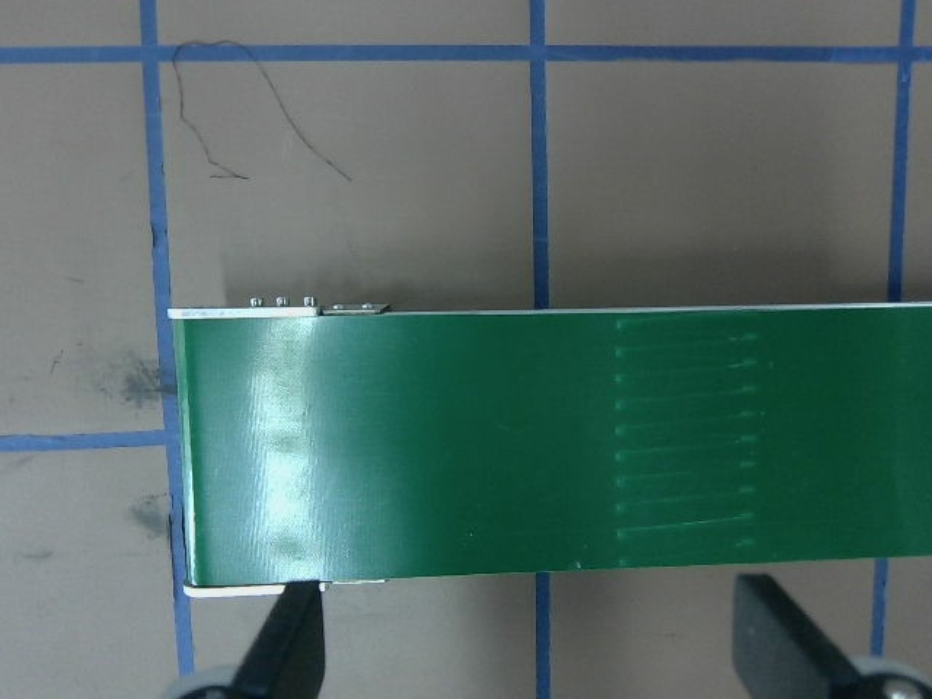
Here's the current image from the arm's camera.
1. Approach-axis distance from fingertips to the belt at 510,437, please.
The belt at 510,437 is 0.219 m ahead.
